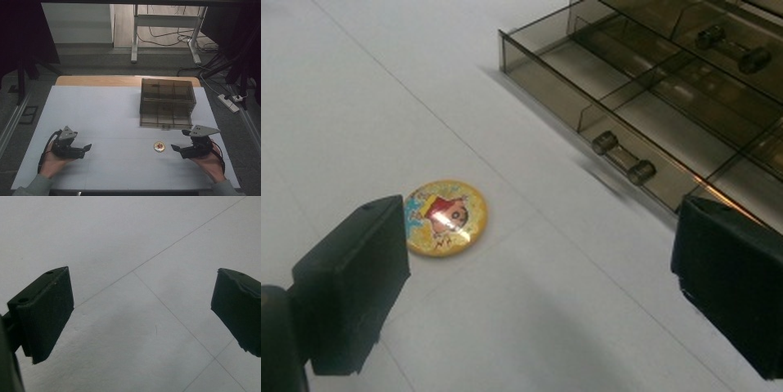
how far away is the badge seen at x=444, y=217 from the camera in this shot
Answer in centimetres. No need to be exact.
Answer:
17 cm
From where this photo was taken, how far away is the spot at x=318, y=222? Answer in centimetres. No need to be exact.
Answer:
17 cm
Order the spot at x=309, y=92 and the spot at x=731, y=31 by distance to the camera: which is closest?
Answer:
the spot at x=731, y=31
